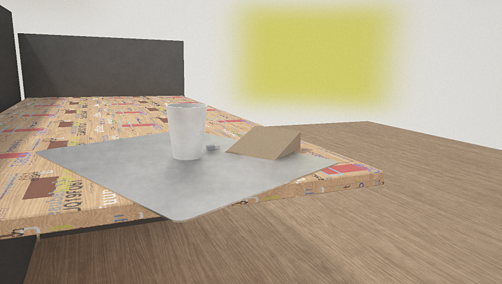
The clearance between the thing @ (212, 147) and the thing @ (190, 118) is 1.4 inches.
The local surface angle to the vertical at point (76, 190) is 90°.
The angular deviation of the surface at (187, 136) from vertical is 7°.
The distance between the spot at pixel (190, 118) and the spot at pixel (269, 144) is 7.6 inches.
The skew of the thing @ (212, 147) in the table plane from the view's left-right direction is 23°.
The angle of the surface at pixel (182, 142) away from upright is 7°.
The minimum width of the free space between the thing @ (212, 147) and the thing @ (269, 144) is 0.9 inches.
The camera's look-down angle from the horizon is 12°.
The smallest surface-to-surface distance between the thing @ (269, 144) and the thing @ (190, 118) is 2.2 inches.
